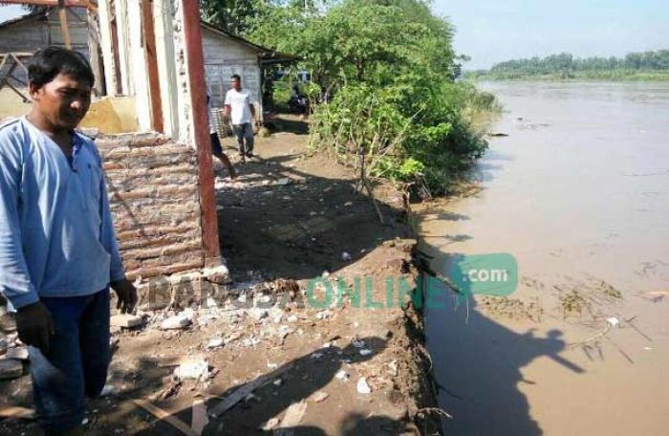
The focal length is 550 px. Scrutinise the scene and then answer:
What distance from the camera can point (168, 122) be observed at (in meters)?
4.12

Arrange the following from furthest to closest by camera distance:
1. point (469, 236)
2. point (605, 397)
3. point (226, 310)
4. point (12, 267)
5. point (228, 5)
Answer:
point (228, 5), point (469, 236), point (605, 397), point (226, 310), point (12, 267)

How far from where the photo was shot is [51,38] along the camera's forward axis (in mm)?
12453

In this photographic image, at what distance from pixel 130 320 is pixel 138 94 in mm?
2031

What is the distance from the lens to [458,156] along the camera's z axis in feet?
51.2

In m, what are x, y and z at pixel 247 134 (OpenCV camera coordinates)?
(-1.59, -1.52, 10.06)

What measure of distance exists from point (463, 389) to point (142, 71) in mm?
3998

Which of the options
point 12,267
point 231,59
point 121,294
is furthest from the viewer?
point 231,59

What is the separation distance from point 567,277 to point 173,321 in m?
5.84

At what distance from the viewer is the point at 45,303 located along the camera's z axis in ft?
6.70

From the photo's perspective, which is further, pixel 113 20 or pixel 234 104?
pixel 234 104

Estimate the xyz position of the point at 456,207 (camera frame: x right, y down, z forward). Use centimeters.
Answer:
(250, -21, 1133)

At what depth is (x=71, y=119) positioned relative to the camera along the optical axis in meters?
2.02

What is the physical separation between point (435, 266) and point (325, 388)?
5261mm

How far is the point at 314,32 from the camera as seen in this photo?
40.7 ft

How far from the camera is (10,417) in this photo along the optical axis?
9.59 ft

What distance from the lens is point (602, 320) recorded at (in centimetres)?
647

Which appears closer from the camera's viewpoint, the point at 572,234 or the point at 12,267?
the point at 12,267

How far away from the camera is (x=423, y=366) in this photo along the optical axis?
3.91m

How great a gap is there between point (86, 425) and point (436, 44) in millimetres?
15892

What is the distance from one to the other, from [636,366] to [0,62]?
26.2 feet

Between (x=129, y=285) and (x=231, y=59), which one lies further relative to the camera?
(x=231, y=59)

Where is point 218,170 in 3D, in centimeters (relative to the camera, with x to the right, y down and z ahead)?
(-191, -78, 906)
